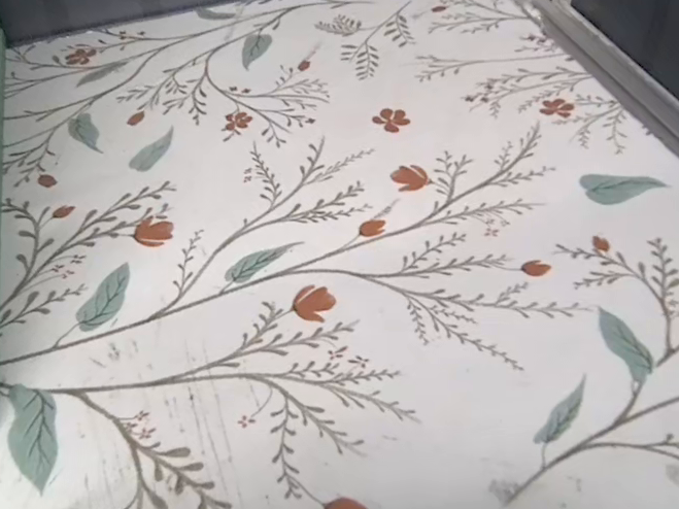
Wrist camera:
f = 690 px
(1) Looking at this photo, is the surface at (636, 498) or the surface at (473, 72) farther from where the picture was taken?
Solution: The surface at (473, 72).
(2) Find the depth of the surface at (47, 12). Round it.
Solution: 45 cm.
(3) Checking: how far is the surface at (636, 498) from the surface at (47, 12)? Round it.
Solution: 42 cm.
(4) What's the range from the camera to the surface at (13, 131)? Round it.
Solution: 35 cm.
(5) How far does the camera sit from the surface at (92, 110)? Round it.
Solution: 36 cm.
(6) Compute the depth of the surface at (70, 121) in camera coordinates. Round it.
Solution: 35 cm.
(7) How far does the surface at (541, 147) lie from the point of view of this shot? Round it.
Solution: 34 cm.
